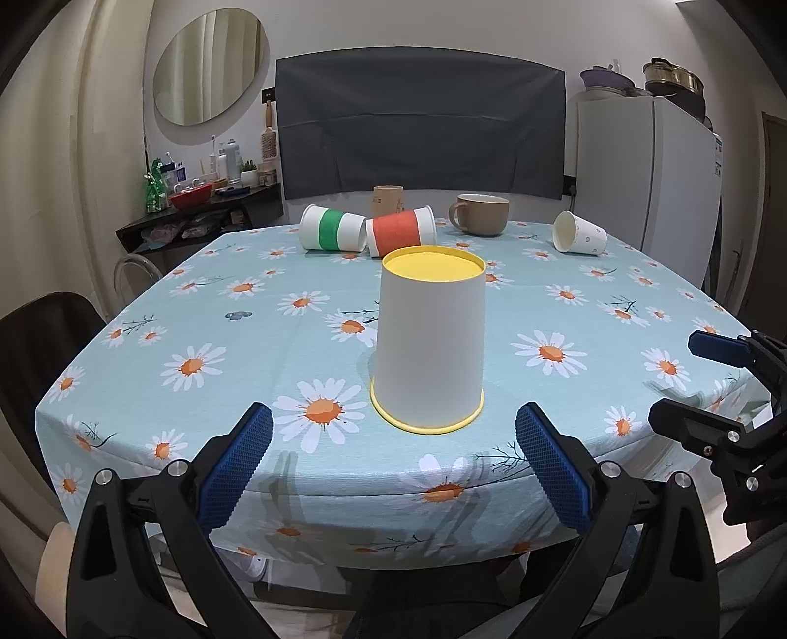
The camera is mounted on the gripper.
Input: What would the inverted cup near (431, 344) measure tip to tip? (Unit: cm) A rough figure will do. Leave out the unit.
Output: 11
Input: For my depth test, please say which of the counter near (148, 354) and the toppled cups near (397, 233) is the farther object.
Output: toppled cups
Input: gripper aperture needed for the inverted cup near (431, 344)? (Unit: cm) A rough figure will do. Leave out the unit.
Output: 6
